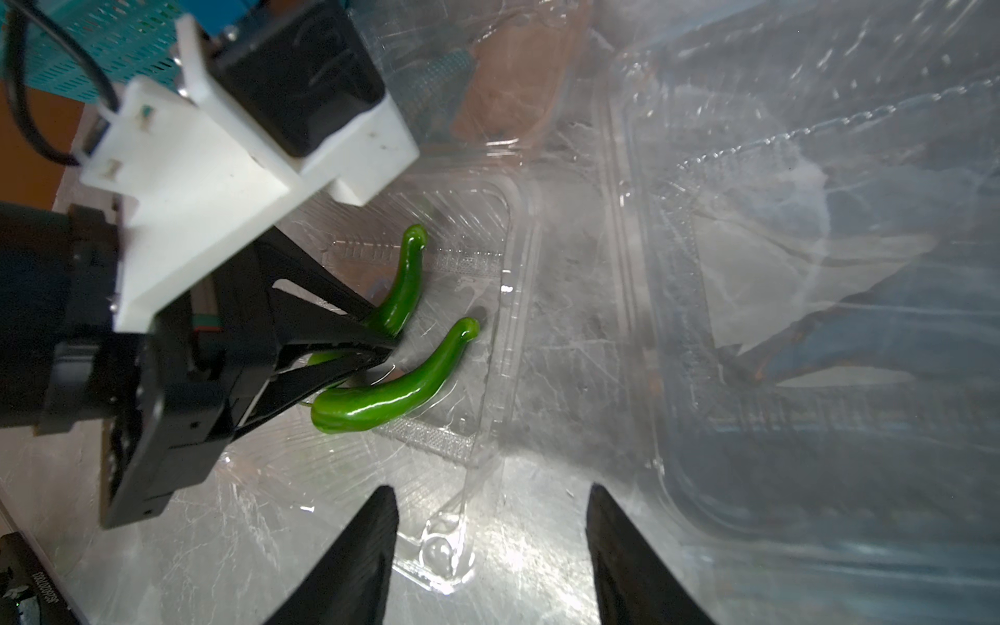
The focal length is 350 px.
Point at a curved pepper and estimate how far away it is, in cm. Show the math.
Location: (345, 409)
Edge pixels: (316, 427), (463, 350)
Size in pixels = √((463 - 316)² + (427 - 350)²) = 166 px
Actual size ≈ 8.8 cm
Distance from the camera = focal length · actual size / size in pixels = 350 · 8.8 / 166 = 18.6 cm
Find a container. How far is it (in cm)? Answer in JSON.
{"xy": [803, 124], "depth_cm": 13.6}
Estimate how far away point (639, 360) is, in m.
0.147
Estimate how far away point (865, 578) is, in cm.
11.2
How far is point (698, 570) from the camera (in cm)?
12.9
